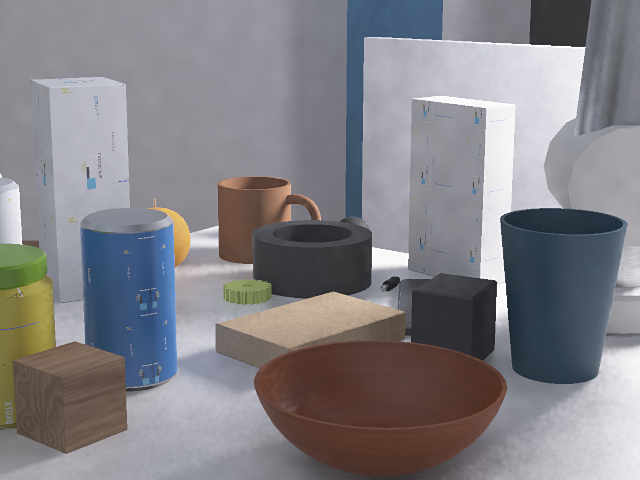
less depth (the can @ x=131, y=291 vs the box @ x=76, y=167): the can
the can @ x=131, y=291 length estimate: 13 cm
width across the block @ x=70, y=396: 7 cm
grip width for the can @ x=131, y=291: 6 cm
